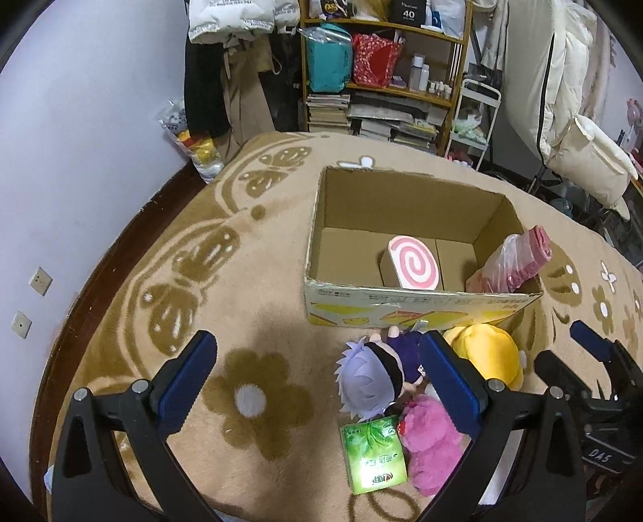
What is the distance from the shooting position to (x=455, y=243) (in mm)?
332

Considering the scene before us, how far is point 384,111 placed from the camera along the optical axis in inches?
38.22

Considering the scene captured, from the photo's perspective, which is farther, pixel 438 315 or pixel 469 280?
pixel 469 280

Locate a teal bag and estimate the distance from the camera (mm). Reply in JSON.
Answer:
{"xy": [328, 60], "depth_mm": 757}

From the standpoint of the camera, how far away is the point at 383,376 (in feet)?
0.646

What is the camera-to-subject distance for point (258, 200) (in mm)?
384

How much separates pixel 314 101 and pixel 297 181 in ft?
2.584

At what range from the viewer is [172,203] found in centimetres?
109.3

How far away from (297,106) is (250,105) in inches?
9.07

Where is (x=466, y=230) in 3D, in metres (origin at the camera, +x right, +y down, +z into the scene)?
(0.214, -0.045, 0.309)

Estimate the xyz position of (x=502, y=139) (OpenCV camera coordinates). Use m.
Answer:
(1.061, -0.706, 0.998)

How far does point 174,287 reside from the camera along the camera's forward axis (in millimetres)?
303

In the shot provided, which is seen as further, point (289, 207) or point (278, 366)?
point (289, 207)

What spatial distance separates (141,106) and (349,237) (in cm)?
106.6

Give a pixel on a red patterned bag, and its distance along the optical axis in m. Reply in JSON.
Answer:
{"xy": [376, 60], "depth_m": 0.754}

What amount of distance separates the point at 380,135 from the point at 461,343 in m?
1.089

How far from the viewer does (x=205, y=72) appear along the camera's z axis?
0.688 m

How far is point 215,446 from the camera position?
18.8 centimetres

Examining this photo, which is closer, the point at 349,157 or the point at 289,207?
the point at 289,207
